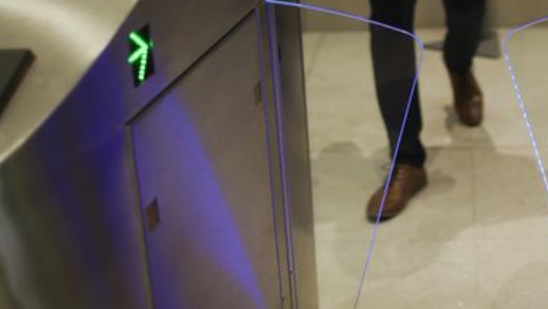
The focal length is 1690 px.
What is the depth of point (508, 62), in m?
5.769
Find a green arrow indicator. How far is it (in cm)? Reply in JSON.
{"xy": [141, 55], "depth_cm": 264.5}
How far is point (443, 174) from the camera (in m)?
4.781
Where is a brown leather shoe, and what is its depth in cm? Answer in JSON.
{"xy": [398, 191], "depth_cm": 453.0}
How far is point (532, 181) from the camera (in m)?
4.701
